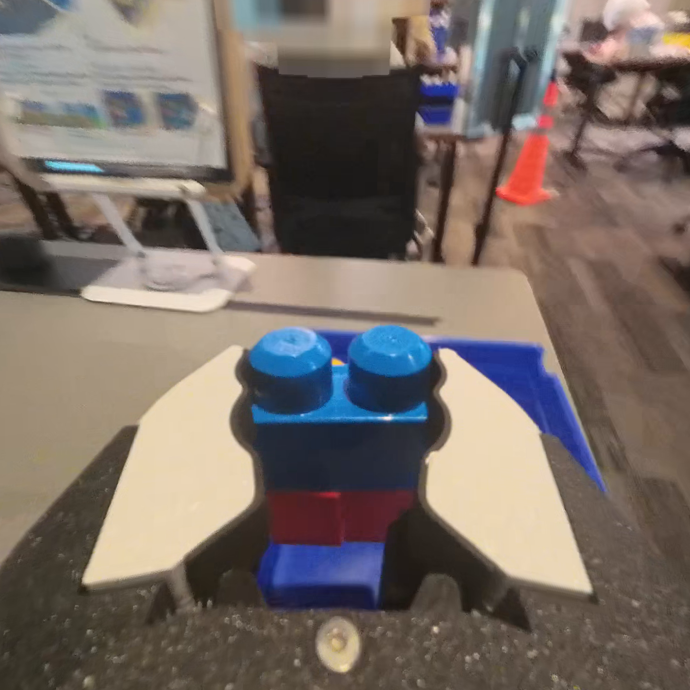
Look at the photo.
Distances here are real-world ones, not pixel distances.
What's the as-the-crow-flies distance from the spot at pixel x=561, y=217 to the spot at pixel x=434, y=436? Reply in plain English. The distance from the spot at pixel x=561, y=217 to the spot at pixel x=434, y=436 is 3202 millimetres.
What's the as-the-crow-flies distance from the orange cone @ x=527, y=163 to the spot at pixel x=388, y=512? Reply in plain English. The distance from the orange cone @ x=527, y=163 to the spot at pixel x=388, y=512 is 3334 millimetres.
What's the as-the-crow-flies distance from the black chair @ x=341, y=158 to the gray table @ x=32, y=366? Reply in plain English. The distance from the black chair @ x=341, y=158 to the gray table @ x=32, y=366 is 1058 millimetres.
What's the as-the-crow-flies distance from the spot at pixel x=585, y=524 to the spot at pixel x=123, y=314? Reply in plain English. The distance from the spot at pixel x=585, y=524 to the spot at pixel x=123, y=314 is 605 millimetres.
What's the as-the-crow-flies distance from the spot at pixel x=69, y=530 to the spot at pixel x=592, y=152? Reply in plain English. The distance from the spot at pixel x=69, y=530 to the spot at pixel x=592, y=152 is 5105 millimetres.
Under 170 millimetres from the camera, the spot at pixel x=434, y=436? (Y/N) Y
